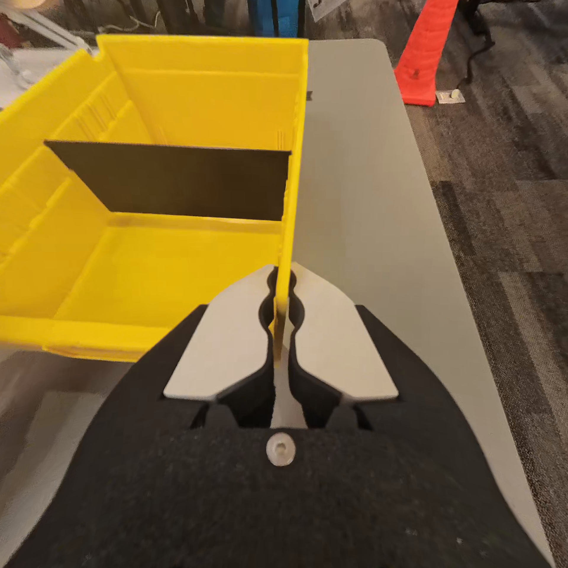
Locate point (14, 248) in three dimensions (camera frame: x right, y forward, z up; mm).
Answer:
(-194, 171, 26)

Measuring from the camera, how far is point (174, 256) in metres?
0.230

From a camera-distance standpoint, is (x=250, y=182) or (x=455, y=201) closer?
(x=250, y=182)

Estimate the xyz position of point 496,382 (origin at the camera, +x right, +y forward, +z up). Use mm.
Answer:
(706, 793, -327)

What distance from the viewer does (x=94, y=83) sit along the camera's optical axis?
22.9 centimetres

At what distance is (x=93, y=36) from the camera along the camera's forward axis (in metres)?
1.856

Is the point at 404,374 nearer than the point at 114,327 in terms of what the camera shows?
Yes

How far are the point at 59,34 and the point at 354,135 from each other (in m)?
0.440

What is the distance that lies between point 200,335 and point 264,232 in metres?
0.175

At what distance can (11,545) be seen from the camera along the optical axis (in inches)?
6.31

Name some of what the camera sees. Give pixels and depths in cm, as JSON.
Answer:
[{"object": "orange cone", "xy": [421, 58], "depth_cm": 126.8}, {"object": "divider", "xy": [178, 181], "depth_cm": 20.9}, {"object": "grey table", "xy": [369, 215], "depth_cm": 26.6}]

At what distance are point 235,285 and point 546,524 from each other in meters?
1.123

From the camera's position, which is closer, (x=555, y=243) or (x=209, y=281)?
(x=209, y=281)

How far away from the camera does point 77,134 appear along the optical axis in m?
0.213

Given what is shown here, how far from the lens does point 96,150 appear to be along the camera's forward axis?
18.9 centimetres

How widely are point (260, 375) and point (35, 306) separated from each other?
218 mm

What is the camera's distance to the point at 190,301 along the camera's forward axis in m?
0.209

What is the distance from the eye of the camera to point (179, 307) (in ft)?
0.676
